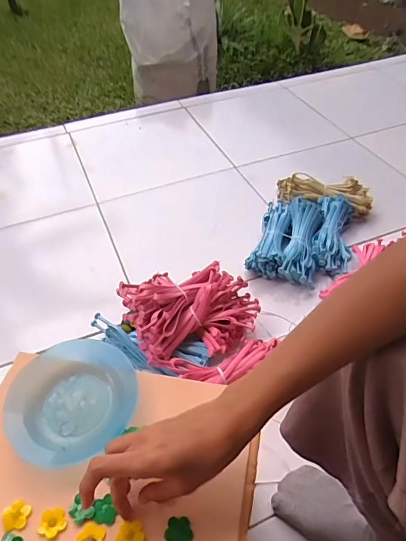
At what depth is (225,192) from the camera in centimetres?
107.4

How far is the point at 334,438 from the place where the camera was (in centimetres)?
46.3

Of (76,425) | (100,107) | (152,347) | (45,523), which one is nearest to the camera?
(45,523)

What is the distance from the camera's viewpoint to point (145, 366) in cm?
70.4

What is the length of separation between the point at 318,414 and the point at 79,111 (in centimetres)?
175.8

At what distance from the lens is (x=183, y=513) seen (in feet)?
1.165

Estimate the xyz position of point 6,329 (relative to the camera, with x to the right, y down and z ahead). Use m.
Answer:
(-1.019, 0.308, 2.117)

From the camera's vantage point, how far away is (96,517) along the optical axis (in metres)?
0.355

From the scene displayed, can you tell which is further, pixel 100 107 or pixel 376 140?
pixel 100 107

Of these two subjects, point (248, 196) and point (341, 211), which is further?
point (248, 196)

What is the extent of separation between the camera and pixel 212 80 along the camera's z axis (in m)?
1.736

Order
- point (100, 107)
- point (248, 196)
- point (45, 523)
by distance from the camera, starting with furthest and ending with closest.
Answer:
point (100, 107)
point (248, 196)
point (45, 523)

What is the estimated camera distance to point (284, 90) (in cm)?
133.3

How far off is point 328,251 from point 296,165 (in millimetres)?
409

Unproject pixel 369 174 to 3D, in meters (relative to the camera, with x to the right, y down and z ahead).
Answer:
(0.492, -0.286, 1.207)

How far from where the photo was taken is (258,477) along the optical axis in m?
0.595

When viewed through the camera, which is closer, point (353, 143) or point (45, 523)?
point (45, 523)

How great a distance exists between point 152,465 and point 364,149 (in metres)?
1.124

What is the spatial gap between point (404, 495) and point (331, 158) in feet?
3.338

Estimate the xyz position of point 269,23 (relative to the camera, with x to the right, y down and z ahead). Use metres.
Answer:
(0.382, -1.426, 2.344)

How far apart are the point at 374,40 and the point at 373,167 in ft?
5.088

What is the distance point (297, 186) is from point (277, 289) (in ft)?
0.917

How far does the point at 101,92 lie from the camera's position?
6.305 ft
